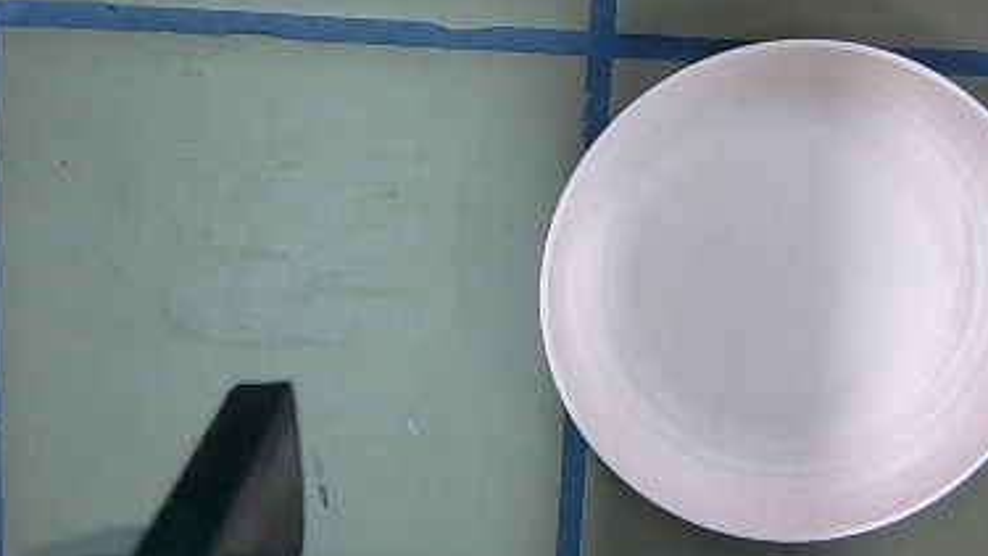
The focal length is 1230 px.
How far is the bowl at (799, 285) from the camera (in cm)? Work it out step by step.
Physical size ≈ 19.9 cm
Edges: (617, 474), (982, 109)
Size in pixels = √((982 − 617)² + (474 − 109)²) = 516 px
Distance = focal length × physical size / size in pixels = 1230 × 19.9 / 516 = 47.4 cm
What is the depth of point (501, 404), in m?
0.504
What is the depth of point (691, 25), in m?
0.478
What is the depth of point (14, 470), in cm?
50.7
